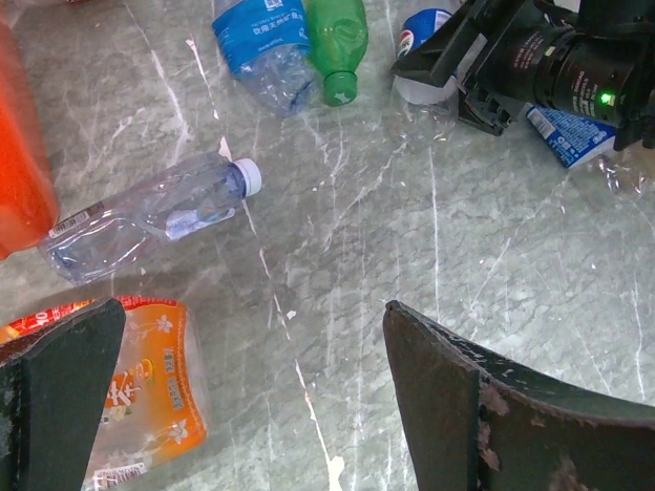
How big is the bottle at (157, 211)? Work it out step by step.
Actual span: about 17.8 cm
Endpoints: (48, 263), (257, 165)
Apparent span = sqrt((257 - 48)^2 + (263 - 165)^2) = 231 px
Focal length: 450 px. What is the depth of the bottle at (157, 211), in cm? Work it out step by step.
Depth = focal length * actual span / apparent span = 450 * 17.8 / 231 = 34.7 cm
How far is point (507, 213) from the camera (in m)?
0.467
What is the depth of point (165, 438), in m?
0.280
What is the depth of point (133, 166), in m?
0.397
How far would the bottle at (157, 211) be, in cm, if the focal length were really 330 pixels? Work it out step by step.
Depth = focal length * actual span / apparent span = 330 * 17.8 / 231 = 25.4 cm
